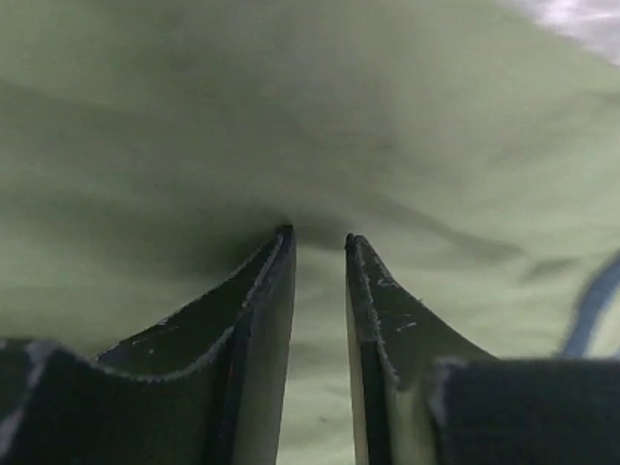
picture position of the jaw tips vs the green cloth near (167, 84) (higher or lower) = lower
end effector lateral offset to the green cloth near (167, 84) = 0.03 meters left
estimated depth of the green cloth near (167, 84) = 0.12 meters
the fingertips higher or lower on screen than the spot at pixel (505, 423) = higher
